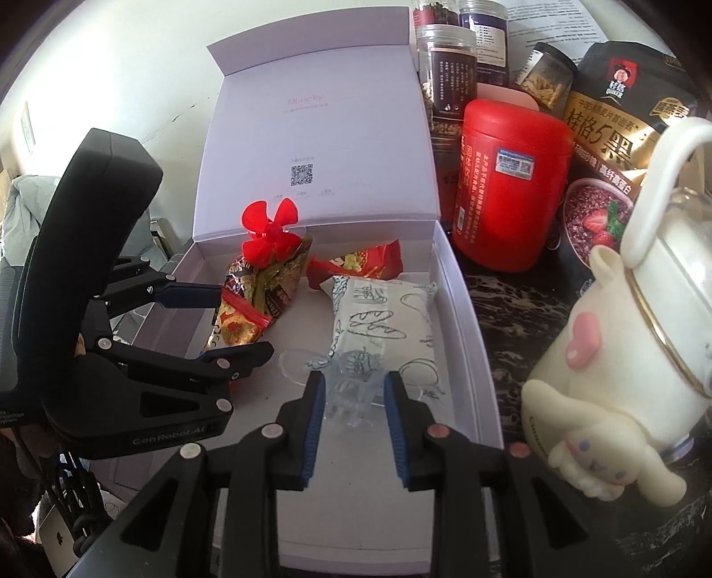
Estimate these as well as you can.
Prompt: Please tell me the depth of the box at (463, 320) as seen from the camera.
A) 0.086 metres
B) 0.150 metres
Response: B) 0.150 metres

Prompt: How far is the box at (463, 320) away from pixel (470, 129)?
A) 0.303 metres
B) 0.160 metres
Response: B) 0.160 metres

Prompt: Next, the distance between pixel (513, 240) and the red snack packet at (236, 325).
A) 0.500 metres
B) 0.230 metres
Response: B) 0.230 metres

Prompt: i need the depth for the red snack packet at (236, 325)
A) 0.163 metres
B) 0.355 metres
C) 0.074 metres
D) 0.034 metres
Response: A) 0.163 metres

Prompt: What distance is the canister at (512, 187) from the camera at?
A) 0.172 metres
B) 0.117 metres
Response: A) 0.172 metres

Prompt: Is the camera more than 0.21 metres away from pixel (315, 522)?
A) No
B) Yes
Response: A) No

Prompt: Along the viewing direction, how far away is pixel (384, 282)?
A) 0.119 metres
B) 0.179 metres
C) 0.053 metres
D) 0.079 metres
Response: B) 0.179 metres

